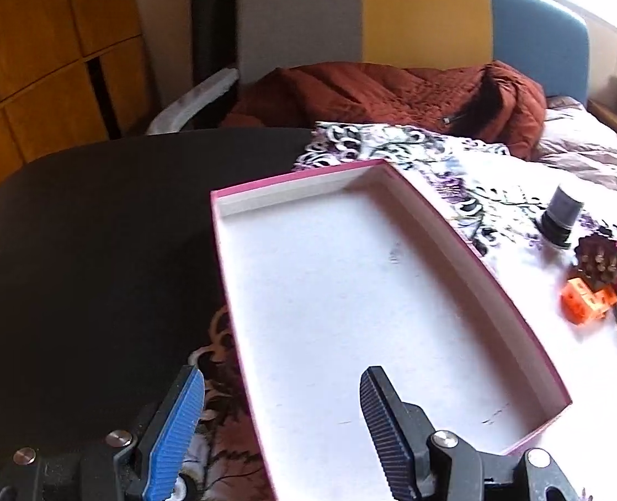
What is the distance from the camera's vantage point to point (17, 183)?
499mm

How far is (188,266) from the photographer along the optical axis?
292mm

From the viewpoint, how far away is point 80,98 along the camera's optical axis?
84.1cm

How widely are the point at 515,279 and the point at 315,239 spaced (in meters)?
0.19

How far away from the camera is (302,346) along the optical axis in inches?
8.89

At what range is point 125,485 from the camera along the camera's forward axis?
5.3 cm

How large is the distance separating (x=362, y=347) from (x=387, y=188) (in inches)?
7.62

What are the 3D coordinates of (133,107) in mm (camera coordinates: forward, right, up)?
(1098, -655, 566)

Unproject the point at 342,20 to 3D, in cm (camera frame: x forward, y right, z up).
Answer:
(79.8, 11.0, 65.4)

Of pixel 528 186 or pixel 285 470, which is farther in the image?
pixel 528 186

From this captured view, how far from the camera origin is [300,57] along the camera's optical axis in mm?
877

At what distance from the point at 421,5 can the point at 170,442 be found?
1.05 metres

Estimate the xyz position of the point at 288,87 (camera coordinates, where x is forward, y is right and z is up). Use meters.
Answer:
(0.754, -0.042, 0.396)

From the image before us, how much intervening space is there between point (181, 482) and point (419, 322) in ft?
0.64

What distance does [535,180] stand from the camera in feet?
1.33

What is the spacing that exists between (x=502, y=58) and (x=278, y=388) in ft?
3.38

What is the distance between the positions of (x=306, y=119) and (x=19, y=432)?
2.349 feet

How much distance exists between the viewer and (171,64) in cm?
119.4

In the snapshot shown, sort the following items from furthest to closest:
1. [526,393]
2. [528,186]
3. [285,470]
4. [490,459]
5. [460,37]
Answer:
1. [460,37]
2. [528,186]
3. [526,393]
4. [285,470]
5. [490,459]

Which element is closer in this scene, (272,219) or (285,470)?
(285,470)

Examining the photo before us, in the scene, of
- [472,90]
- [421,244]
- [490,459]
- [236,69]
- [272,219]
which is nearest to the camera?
[490,459]

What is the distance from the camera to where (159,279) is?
0.28 meters

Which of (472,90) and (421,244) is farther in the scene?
(472,90)
